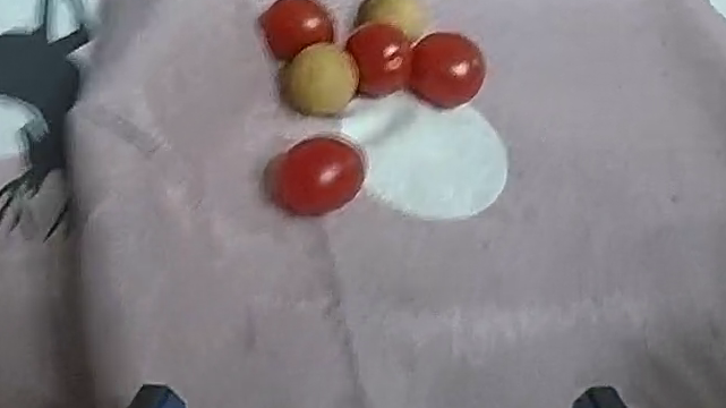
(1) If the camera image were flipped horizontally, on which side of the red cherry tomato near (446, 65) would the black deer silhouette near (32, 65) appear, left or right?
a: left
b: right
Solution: b: right
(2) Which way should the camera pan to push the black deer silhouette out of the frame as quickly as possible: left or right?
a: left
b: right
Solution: b: right
